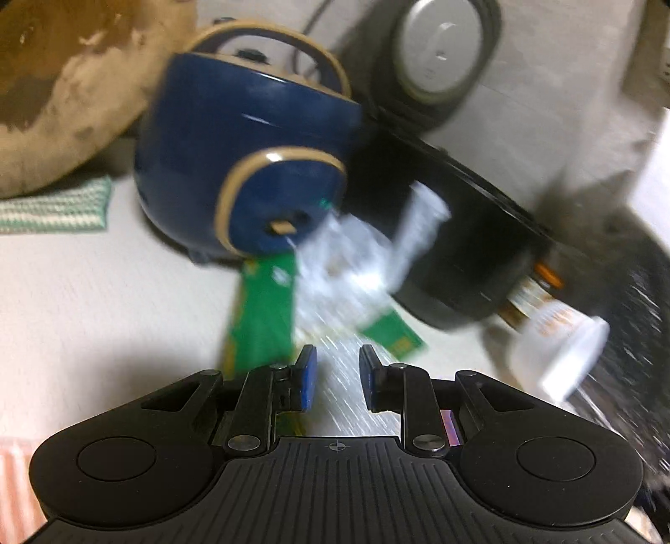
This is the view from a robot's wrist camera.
Operator: Depth check: which is nearer the camera, pixel (139, 69) or pixel (482, 78)? Tell me briefly.
Robot: Should be pixel (139, 69).
Operator: Range to pixel (182, 413)? Tell me briefly.
Robot: Looks like 0.065m.
Operator: quick check: pixel (587, 151) or pixel (329, 360) closer to cam? Answer in a sentence.
Robot: It looks like pixel (329, 360) is nearer.
